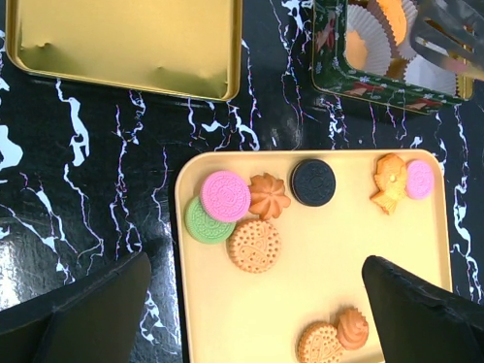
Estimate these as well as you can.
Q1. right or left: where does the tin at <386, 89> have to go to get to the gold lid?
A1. Left.

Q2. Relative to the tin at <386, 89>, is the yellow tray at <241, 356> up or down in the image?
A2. Down.

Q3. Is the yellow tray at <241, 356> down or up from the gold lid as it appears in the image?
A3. Down.

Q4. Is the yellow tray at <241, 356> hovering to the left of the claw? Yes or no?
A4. Yes.

